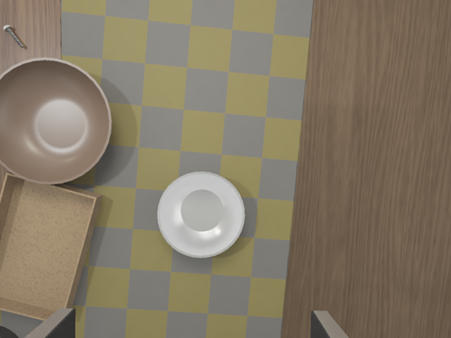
Operator: Based on the hand-eye camera, up or down to aim at the bowl at pixel (51, 120)?
Robot: up
Operator: Based on the hand-eye camera, up or down to aim at the bolt?
Robot: up
Operator: Based on the hand-eye camera, up or down to aim at pixel (213, 124)?
Robot: up
Operator: Based on the hand-eye camera, up or down to aim at pixel (196, 90)?
Robot: up
Operator: Based on the hand-eye camera, up or down to aim at pixel (20, 117)?
Robot: up
Operator: I want to know how far the bowl at pixel (51, 120) is from the camera. Measure in m. Just the number.
Robot: 0.407
Operator: The tray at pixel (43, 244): nearer than 0.22 metres to the end effector's fingertips? Answer yes or no.
Robot: no
Operator: How far does the bowl at pixel (201, 214) lie from the point of view of this shot? Measure in m. Just the number.
Robot: 0.424
